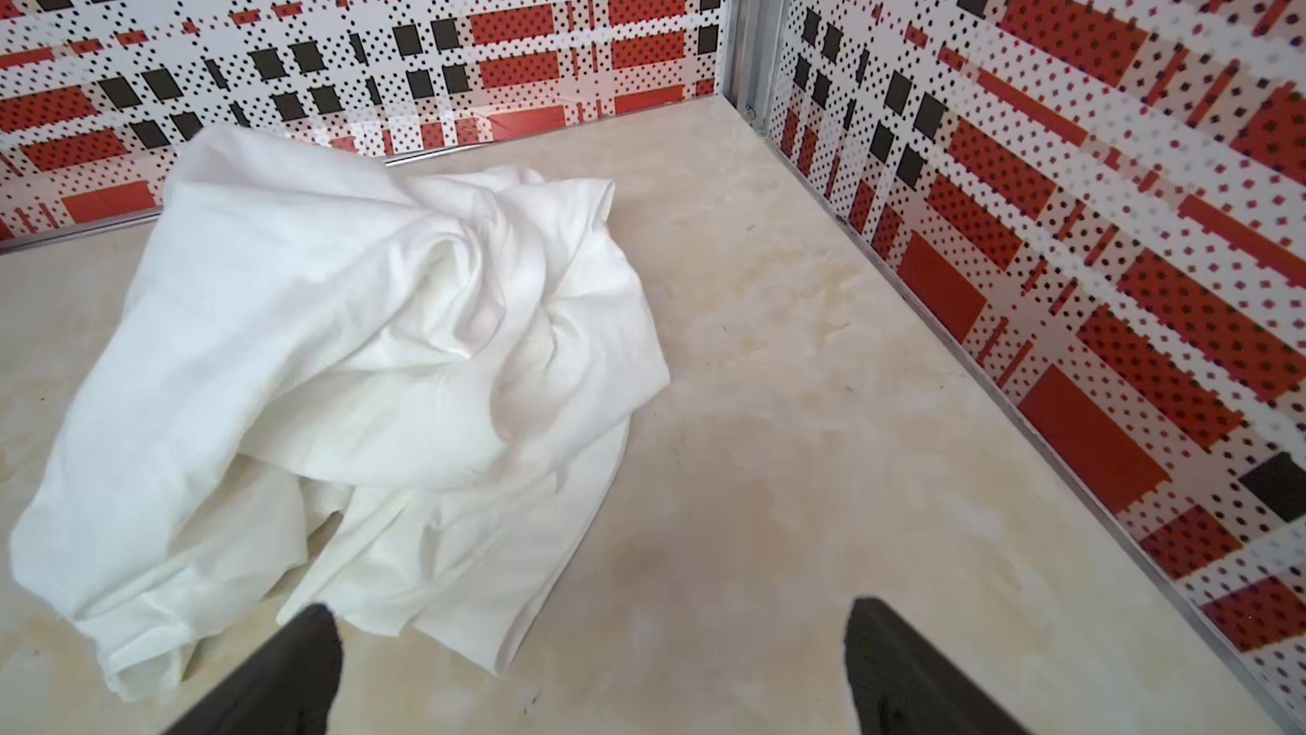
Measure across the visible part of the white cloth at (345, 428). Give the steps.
Actual span ≈ 18.8 cm
Endpoints: (117, 329), (583, 533)
Span in pixels = √((583 − 117)² + (533 − 329)²) = 509 px
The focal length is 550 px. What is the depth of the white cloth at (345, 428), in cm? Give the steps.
Depth = focal length × actual span / span in pixels = 550 × 18.8 / 509 = 20.3 cm
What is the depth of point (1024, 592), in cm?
21.7
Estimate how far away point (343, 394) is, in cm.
21.4
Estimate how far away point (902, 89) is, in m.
0.352
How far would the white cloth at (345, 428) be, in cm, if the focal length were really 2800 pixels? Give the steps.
Depth = focal length × actual span / span in pixels = 2800 × 18.8 / 509 = 103.4 cm
